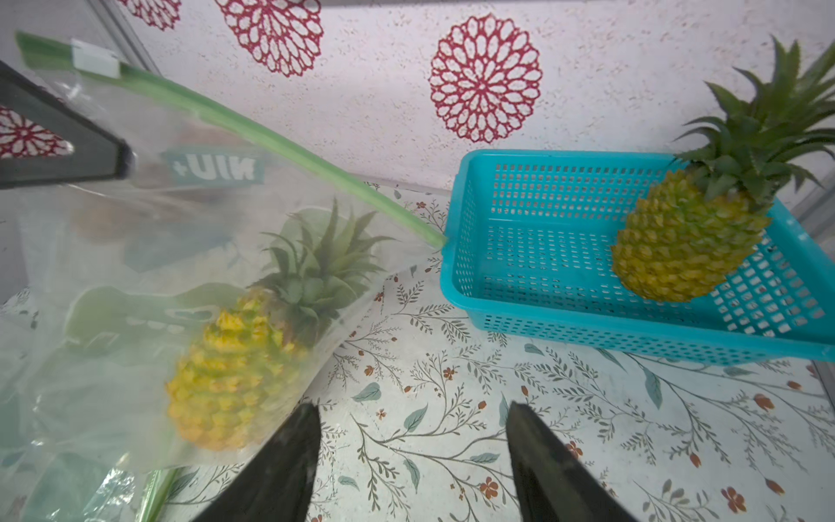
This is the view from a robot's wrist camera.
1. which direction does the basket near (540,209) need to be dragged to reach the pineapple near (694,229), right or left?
Right
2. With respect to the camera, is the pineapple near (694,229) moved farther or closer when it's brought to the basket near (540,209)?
Farther
